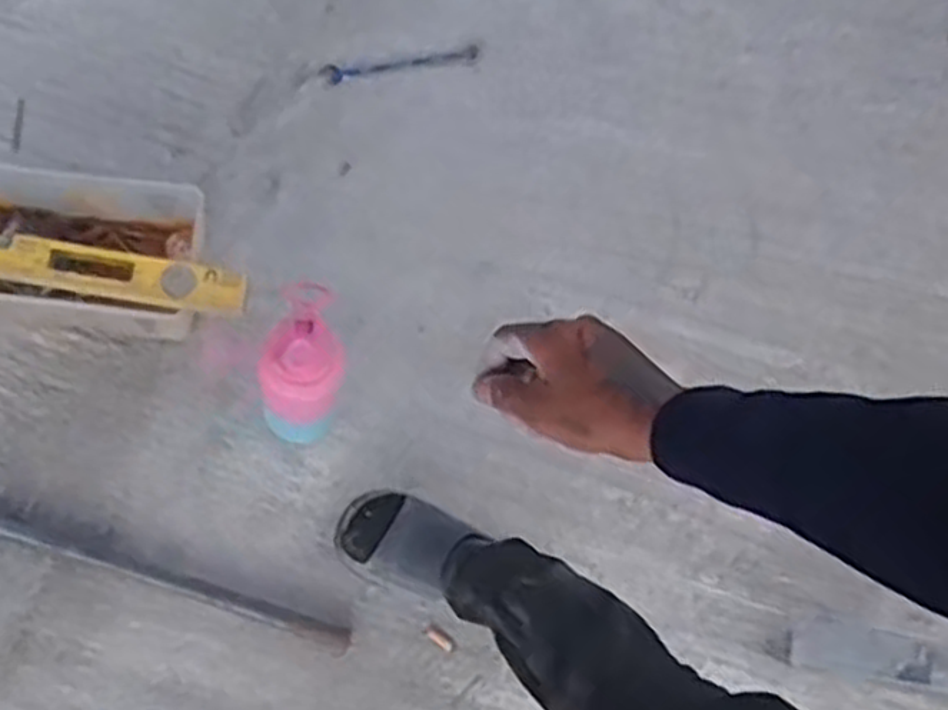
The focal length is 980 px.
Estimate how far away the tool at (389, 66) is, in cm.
125.7
